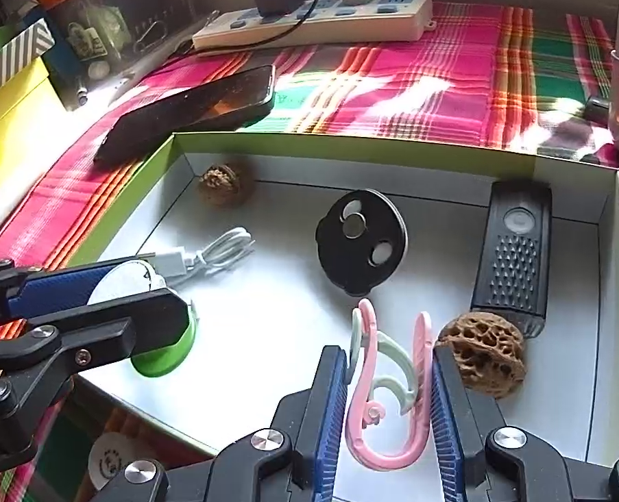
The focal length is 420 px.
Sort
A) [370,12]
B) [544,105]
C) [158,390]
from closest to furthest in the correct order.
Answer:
[158,390]
[544,105]
[370,12]

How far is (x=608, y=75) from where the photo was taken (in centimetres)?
24.5

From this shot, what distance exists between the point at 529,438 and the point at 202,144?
8.83 inches

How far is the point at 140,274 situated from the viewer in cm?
14.1

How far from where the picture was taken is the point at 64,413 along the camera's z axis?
0.18 m

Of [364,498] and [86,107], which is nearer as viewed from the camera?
[364,498]

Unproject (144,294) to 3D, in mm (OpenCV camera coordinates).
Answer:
(-52, 13, 125)

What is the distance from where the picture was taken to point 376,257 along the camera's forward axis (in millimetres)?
168

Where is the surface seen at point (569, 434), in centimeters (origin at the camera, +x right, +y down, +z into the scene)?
(8.7, 6.5, 11.5)

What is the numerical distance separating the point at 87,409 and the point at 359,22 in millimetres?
357

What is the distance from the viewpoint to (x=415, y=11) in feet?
1.04

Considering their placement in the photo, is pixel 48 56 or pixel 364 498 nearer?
pixel 364 498

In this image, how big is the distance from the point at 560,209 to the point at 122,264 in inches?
7.30

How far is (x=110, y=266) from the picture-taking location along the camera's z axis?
0.485 feet

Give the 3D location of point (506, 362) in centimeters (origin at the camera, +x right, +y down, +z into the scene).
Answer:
(5.9, 3.5, 11.6)

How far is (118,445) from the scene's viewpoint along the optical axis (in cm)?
14.2

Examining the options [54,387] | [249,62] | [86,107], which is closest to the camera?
[54,387]

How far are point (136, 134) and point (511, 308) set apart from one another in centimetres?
30.8

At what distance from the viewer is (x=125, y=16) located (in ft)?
1.56

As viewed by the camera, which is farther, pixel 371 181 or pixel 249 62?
pixel 249 62

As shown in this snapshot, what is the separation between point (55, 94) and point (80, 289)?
44.9cm

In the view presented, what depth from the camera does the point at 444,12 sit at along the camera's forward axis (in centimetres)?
37.0

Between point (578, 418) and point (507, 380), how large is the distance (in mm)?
36
